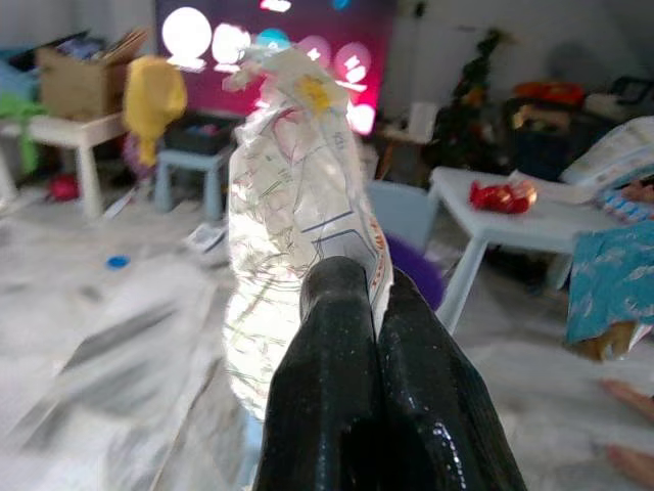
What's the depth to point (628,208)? 1.437 metres
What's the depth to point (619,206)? 1.467 metres
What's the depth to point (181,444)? 1.002 metres
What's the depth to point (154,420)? 1.046 metres
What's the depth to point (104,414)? 1.042 metres
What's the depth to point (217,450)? 1.002 metres
